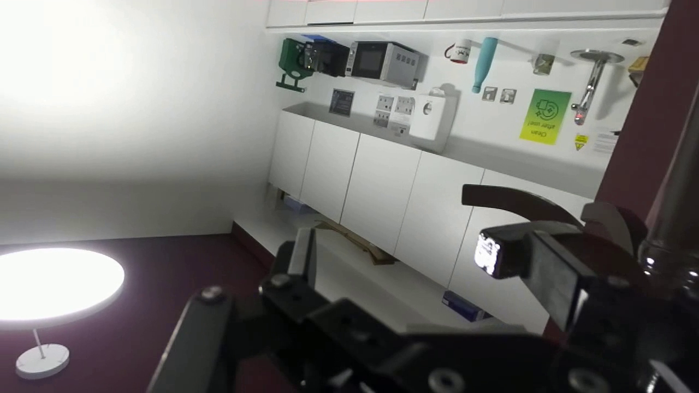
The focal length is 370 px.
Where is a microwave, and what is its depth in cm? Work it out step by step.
Location: (382, 61)
Edge pixels: (349, 55), (416, 70)
Apparent span = √((416 − 349)² + (70 − 55)²) = 69 px
Actual span ≈ 50.6 cm
Depth = focal length × actual span ÷ apparent span = 370 × 50.6 ÷ 69 = 271.3 cm
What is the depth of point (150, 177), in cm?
311.2
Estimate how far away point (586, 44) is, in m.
1.63
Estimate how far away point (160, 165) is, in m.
3.12
